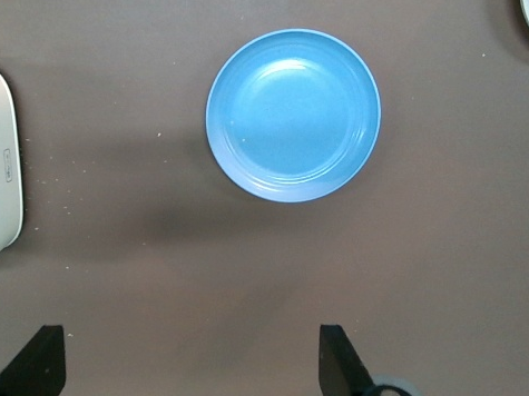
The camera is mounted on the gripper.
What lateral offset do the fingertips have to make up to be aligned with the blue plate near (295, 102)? Right by 9.6 cm
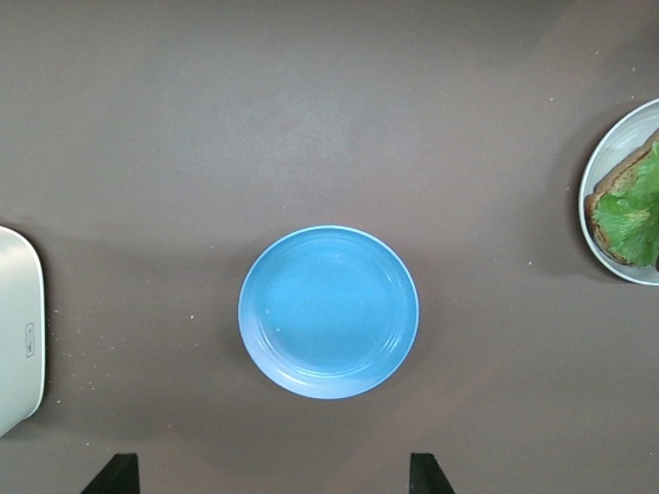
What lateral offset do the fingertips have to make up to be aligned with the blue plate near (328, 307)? Right by 3.7 cm
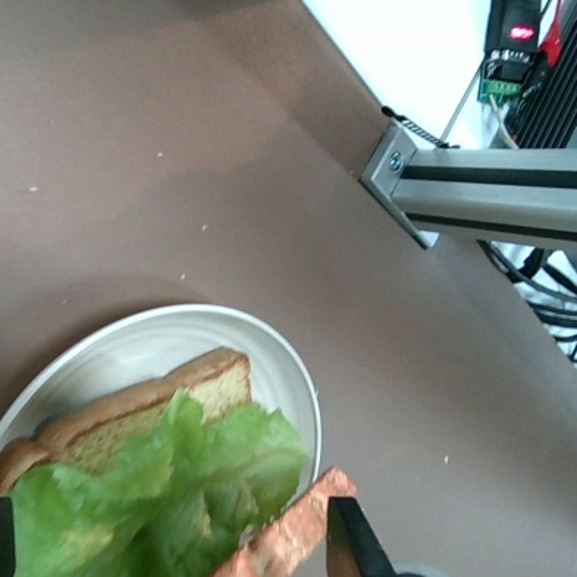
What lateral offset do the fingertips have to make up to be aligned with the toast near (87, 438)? Left by 4.2 cm
